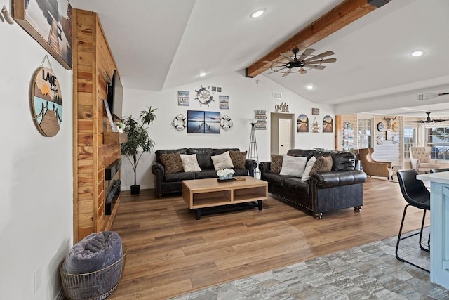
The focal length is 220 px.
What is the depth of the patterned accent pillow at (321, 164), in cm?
343.4
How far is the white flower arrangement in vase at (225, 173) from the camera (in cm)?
361.9
